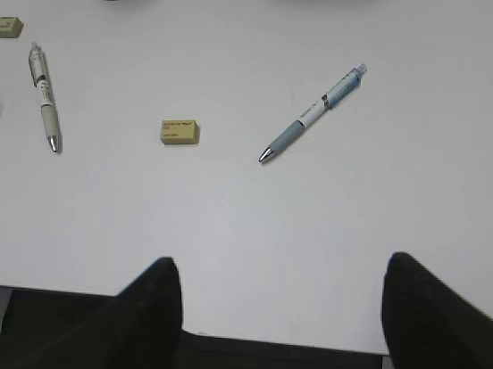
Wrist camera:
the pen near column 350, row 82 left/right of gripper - right
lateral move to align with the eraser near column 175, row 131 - left 10cm
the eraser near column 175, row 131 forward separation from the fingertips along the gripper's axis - 30cm
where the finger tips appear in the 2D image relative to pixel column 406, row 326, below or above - above
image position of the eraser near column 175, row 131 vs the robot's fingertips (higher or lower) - higher
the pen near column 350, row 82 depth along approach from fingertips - 33cm
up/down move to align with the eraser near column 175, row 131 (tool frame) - down 4cm
